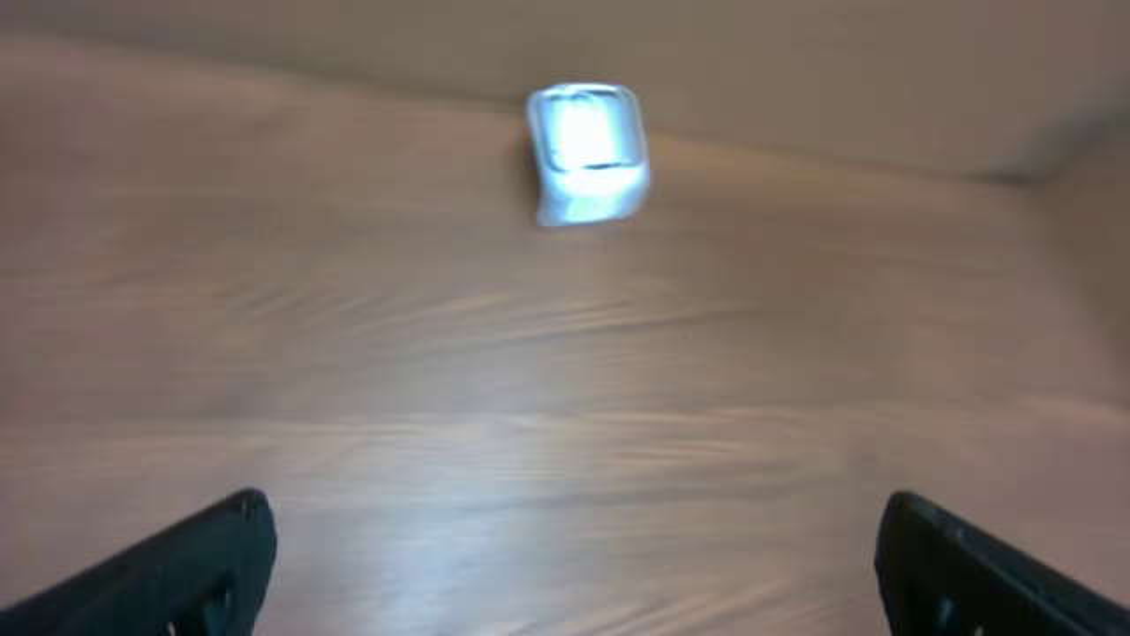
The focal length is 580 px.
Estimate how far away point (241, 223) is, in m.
0.51
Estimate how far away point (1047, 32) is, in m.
0.68
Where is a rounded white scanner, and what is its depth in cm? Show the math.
Pixel: (587, 122)
Edges: (582, 83), (597, 222)
Apparent size = sqrt((597 - 582)^2 + (222 - 83)^2) = 140 px
Real size ≈ 14.4 cm
Distance from the camera = focal length * real size / apparent size = 580 * 14.4 / 140 = 59.7 cm
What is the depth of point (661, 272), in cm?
63.8
